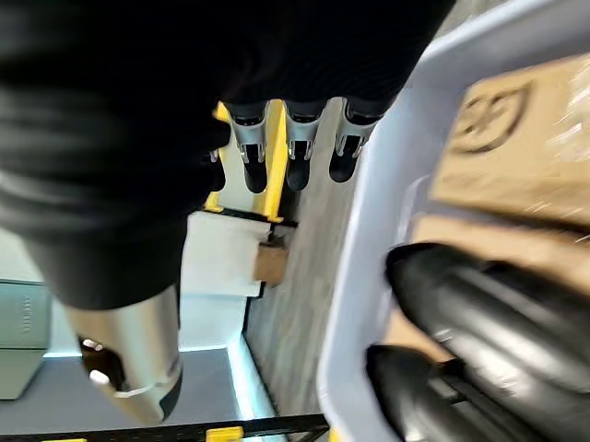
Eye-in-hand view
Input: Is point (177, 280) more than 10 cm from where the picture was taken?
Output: no
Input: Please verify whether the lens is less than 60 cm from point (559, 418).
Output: yes
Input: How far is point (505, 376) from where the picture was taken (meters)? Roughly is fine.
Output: around 0.27 m
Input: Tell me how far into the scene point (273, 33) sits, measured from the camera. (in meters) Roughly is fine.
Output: around 0.06 m
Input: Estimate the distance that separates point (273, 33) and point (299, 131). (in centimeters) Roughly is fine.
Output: around 8 cm
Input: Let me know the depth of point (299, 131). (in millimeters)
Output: around 140 mm
